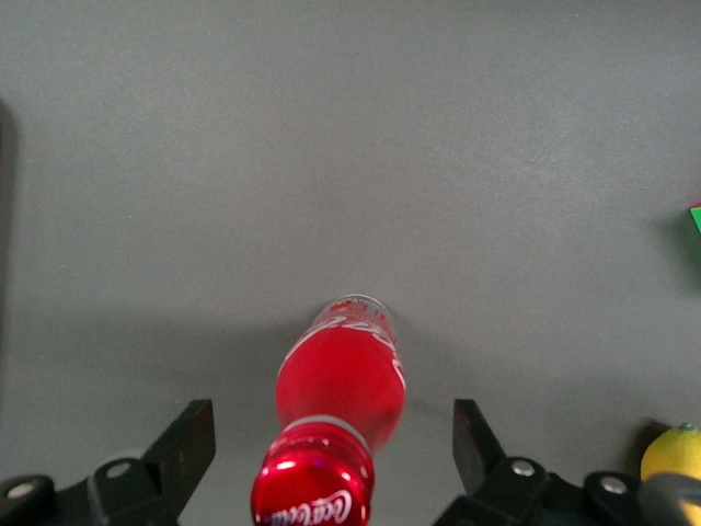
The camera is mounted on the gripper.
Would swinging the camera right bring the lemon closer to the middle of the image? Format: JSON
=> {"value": "yes"}
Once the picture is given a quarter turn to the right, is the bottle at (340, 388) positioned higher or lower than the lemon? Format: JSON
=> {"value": "higher"}
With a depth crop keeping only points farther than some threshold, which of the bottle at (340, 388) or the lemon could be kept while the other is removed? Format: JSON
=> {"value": "the lemon"}
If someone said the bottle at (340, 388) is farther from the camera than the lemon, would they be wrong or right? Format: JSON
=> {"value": "wrong"}
